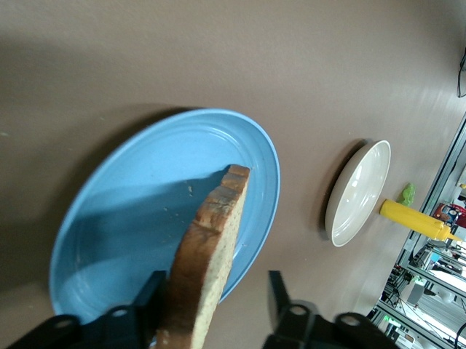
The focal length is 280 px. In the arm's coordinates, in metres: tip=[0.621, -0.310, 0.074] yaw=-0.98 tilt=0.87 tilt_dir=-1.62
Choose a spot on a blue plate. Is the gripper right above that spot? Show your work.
Blue plate: at (131, 217)
Going straight down, the gripper lands at: (210, 277)
Gap right in the picture: about -0.014 m
Gap up in the picture: about 0.014 m
Picture right, in the arm's axes = (cos(yaw), sin(yaw)) = (cos(-0.98), sin(-0.98)) = (0.557, -0.830)
Picture up, in the arm's axes = (-sin(yaw), cos(yaw)) = (0.830, 0.557)
Move = gap right * picture right + gap up * picture up = -0.014 * (0.557, -0.830) + 0.014 * (0.830, 0.557) = (0.004, 0.019) m
Goal = tip + move = (0.621, -0.310) + (0.004, 0.019) = (0.625, -0.291) m
Length of the move = sqrt(0.004^2 + 0.019^2) = 0.019 m
Lined up (within 0.02 m)? 0.019 < 0.02, so yes
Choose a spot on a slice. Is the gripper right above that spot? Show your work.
Slice: at (211, 240)
Going straight down, the gripper lands at: (210, 277)
Gap right in the picture: about -0.001 m
Gap up in the picture: about 0.034 m
Picture right, in the arm's axes = (cos(yaw), sin(yaw)) = (cos(-0.98), sin(-0.98)) = (0.557, -0.830)
Picture up, in the arm's axes = (-sin(yaw), cos(yaw)) = (0.830, 0.557)
Move = gap right * picture right + gap up * picture up = -0.001 * (0.557, -0.830) + 0.034 * (0.830, 0.557) = (0.028, 0.020) m
Goal = tip + move = (0.621, -0.310) + (0.028, 0.020) = (0.649, -0.290) m
Length of the move = sqrt(0.028^2 + 0.020^2) = 0.034 m
Lined up (within 0.02 m)? 0.034 >= 0.02, so no
